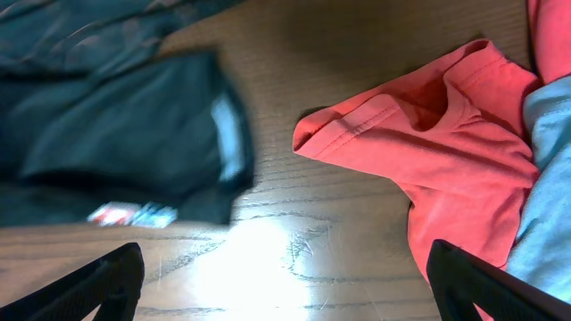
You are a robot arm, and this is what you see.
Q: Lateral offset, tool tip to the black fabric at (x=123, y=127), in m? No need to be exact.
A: Left by 0.12m
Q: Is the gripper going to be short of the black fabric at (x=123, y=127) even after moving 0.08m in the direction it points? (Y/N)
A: Y
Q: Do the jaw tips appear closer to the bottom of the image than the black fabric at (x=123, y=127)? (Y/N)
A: Y
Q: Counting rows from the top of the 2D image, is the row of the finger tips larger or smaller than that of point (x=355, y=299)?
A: Smaller
